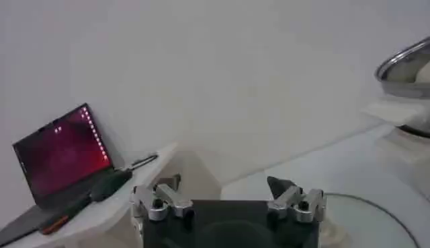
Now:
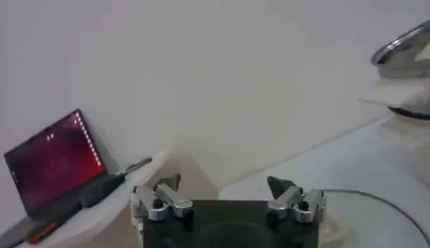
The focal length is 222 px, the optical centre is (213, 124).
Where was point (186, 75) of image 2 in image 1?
[193, 74]
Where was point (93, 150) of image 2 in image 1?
[100, 144]
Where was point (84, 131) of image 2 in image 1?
[91, 125]
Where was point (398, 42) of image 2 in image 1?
[402, 55]
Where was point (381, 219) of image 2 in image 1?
[376, 225]
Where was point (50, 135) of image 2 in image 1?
[58, 128]
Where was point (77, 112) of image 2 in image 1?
[84, 106]
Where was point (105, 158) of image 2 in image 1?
[111, 152]
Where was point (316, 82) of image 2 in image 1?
[320, 86]
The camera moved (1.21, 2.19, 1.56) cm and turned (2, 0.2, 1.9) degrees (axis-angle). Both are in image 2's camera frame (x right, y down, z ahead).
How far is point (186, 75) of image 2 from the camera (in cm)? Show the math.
Match in image 1: (193, 74)
Lens distortion: small
Without the rotation = (193, 74) rotated by (-2, -0.2, -1.9) degrees = (191, 83)
Disparity in y = 83 − 75 = 8 px, too small to triangulate
Estimated depth ≈ 66.6 cm
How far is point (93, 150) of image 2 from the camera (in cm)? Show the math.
Match in image 1: (100, 144)
Lens distortion: small
Without the rotation = (100, 144) rotated by (-2, -0.2, -1.9) degrees = (99, 156)
Disparity in x = 99 − 93 = 6 px, too small to triangulate
Estimated depth ≈ 74.6 cm
